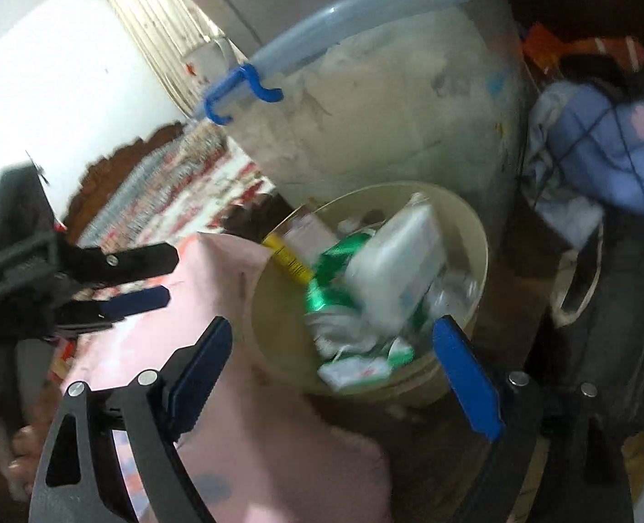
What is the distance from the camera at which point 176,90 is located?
1.80 meters

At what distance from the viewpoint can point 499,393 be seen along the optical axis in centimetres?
6.4

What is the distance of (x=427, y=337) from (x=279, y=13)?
400 millimetres

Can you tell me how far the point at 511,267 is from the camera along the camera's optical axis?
0.37m

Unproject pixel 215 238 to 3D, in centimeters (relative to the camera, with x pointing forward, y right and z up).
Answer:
(51.7, -20.7, 4.2)

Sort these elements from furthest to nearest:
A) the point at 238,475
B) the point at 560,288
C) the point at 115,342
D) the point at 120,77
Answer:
the point at 120,77 > the point at 115,342 > the point at 560,288 > the point at 238,475

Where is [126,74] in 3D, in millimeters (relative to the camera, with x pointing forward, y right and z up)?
(1601, -1752, 1608)

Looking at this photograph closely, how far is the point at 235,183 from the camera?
2.720 ft

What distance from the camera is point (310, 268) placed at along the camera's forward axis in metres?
0.26

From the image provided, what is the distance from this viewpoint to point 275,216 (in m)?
0.62

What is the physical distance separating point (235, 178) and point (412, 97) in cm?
77.6

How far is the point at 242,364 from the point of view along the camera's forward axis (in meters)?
0.22

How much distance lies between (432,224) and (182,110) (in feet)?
8.59

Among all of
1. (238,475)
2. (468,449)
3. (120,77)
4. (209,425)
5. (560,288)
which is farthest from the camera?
(120,77)

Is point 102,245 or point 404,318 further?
point 102,245

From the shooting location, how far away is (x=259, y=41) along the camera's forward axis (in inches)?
12.12

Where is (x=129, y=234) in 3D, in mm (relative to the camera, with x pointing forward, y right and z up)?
(1262, -1044, 134)

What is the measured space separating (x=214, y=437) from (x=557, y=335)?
16.49 inches

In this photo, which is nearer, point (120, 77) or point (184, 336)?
point (184, 336)

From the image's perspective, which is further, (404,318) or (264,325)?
(264,325)

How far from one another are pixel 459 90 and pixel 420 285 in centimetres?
17.3

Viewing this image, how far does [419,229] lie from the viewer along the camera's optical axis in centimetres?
20.7

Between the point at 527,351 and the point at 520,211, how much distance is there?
0.834ft
